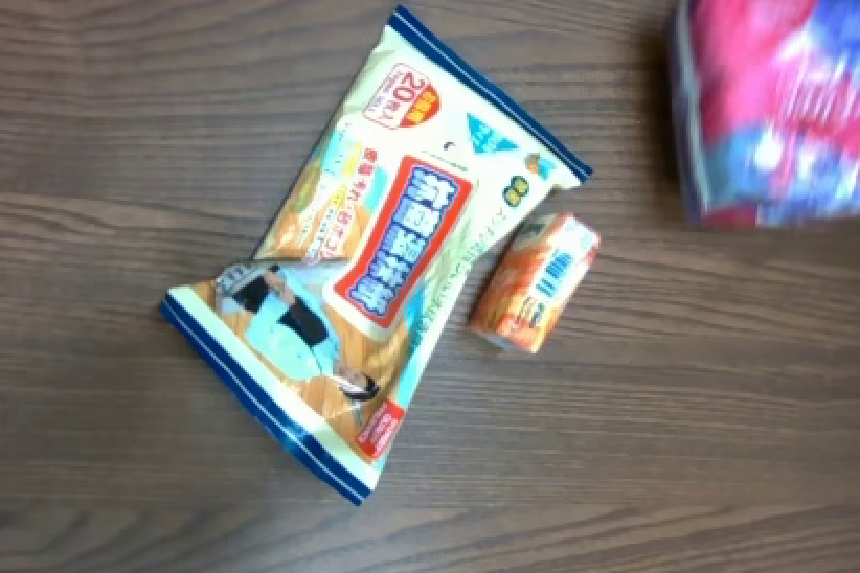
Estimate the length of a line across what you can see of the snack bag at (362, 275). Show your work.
Physical size ≈ 22.3 cm
Endpoints: (253, 412), (507, 96)
Apparent size = √((507 − 253)² + (412 − 96)²) = 405 px
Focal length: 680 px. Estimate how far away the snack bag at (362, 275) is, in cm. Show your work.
Distance = focal length × physical size / apparent size = 680 × 22.3 / 405 = 37.4 cm
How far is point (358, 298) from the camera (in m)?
0.351
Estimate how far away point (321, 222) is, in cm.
35.4
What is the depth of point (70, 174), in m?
0.342
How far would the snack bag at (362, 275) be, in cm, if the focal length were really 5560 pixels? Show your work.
Distance = focal length × physical size / apparent size = 5560 × 22.3 / 405 = 306.1 cm
